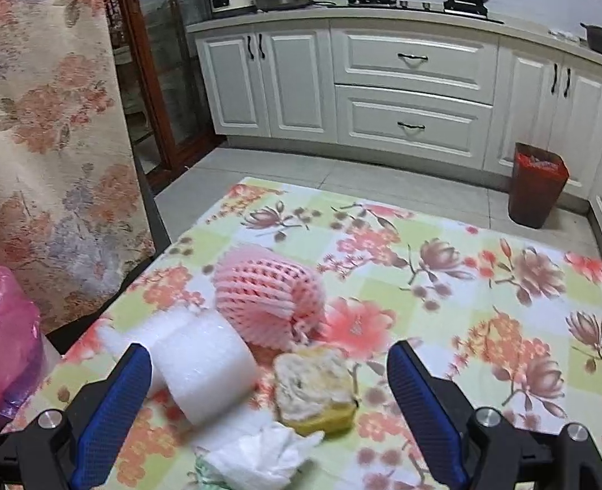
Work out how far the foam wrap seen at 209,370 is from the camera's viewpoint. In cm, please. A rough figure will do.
22 cm

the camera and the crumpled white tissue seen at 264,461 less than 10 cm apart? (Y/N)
N

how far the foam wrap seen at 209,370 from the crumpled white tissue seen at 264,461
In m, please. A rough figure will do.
0.07 m

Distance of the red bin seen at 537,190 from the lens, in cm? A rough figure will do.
118 cm

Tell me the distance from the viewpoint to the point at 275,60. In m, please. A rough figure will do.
1.53 m

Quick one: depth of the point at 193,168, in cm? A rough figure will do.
190 cm

